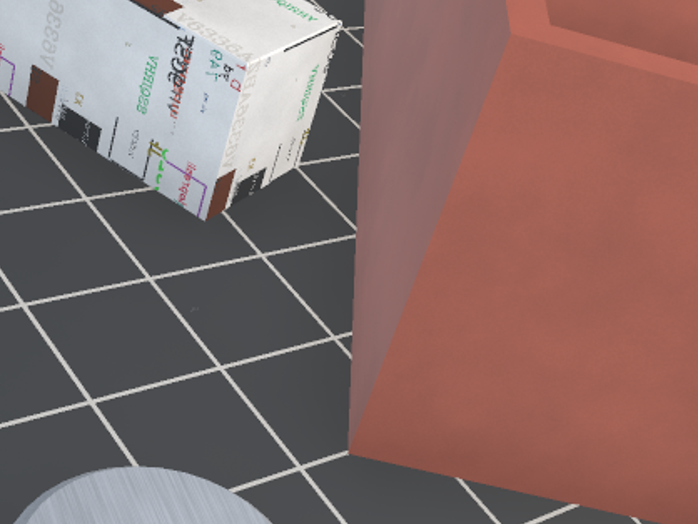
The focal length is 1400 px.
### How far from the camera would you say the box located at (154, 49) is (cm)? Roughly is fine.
55

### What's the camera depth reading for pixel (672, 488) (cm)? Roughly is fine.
50

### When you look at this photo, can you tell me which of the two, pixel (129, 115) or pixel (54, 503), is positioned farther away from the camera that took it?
pixel (129, 115)

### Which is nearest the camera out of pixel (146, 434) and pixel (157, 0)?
pixel (146, 434)

